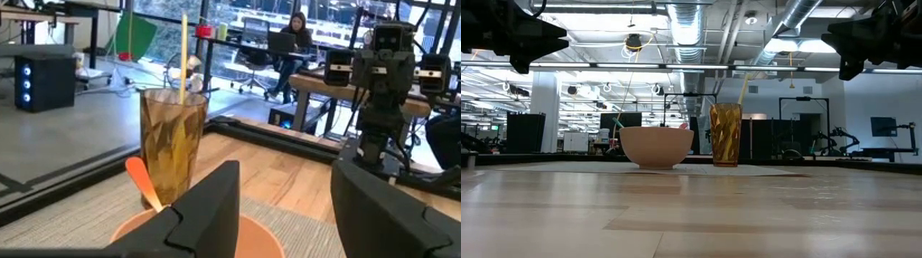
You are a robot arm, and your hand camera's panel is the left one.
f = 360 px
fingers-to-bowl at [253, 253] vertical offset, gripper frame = 7 inches down
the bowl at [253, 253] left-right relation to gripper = left
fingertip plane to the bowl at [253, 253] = 7 inches
